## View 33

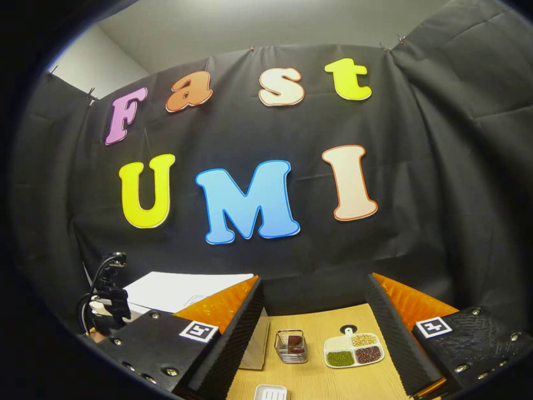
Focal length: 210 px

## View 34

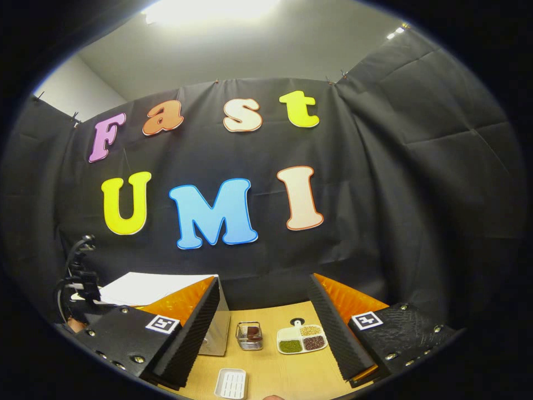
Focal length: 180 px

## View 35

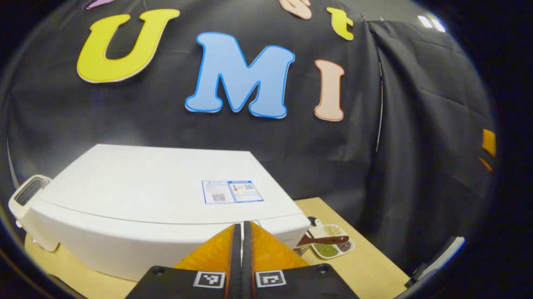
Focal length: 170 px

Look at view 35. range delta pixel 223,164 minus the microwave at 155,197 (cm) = 15.6
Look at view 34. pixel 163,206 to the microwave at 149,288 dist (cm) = 38.8
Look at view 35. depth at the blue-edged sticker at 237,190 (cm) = 25.8
